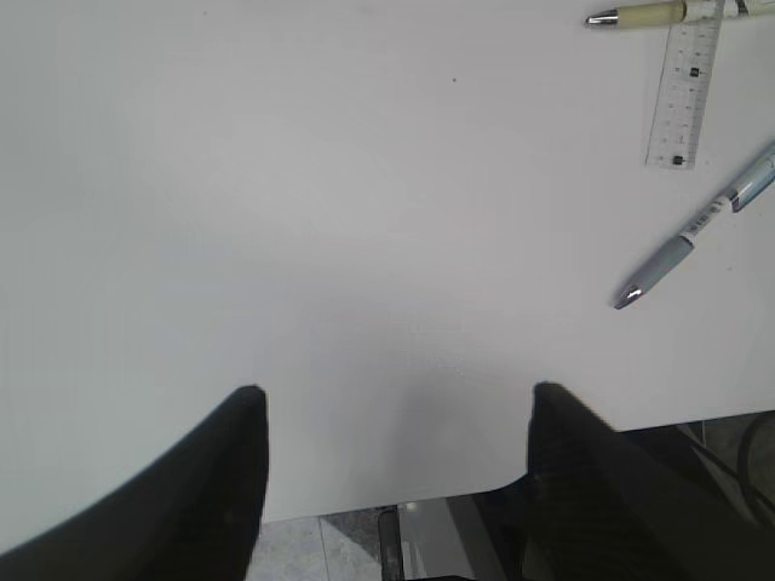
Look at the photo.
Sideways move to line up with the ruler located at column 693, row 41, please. Right: 6.8 inches
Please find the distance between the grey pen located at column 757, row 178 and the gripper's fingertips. 12.8 inches
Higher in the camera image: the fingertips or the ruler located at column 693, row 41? The ruler located at column 693, row 41
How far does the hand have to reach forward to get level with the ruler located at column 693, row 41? 10.8 inches
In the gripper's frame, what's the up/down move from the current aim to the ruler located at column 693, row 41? Up: 2.8 inches
